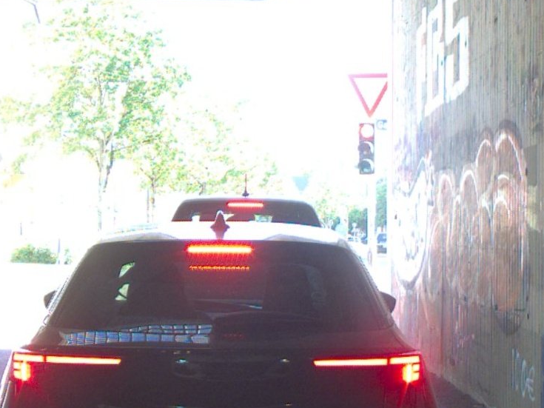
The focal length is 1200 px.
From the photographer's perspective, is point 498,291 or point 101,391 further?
point 498,291

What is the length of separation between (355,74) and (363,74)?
13 cm

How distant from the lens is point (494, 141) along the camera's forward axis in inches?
390

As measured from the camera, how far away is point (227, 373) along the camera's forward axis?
4.24 metres

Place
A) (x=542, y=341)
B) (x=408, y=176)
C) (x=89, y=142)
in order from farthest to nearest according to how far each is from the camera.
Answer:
(x=89, y=142), (x=408, y=176), (x=542, y=341)

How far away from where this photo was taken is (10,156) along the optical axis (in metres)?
63.9

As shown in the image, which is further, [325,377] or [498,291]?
[498,291]

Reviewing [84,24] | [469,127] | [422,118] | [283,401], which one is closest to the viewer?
[283,401]

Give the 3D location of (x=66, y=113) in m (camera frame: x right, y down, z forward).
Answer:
(-9.31, -3.90, 54.29)

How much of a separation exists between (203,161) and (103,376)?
64.7 metres

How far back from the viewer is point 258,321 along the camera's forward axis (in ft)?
14.4

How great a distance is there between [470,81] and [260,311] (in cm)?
695

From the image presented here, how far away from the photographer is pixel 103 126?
2101 inches

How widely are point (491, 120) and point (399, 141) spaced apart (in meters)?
5.27

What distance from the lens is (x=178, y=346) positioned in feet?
14.1

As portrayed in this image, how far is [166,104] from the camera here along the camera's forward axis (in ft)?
182

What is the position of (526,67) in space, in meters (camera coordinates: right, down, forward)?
(1.88, -0.96, 8.84)

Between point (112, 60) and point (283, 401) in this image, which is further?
point (112, 60)

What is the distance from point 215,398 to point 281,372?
0.25m

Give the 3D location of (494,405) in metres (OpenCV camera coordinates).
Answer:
(1.84, 1.59, 9.86)

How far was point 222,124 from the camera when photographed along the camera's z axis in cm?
7802

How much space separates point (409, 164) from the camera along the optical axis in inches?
567

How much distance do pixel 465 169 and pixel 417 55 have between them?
3.07m
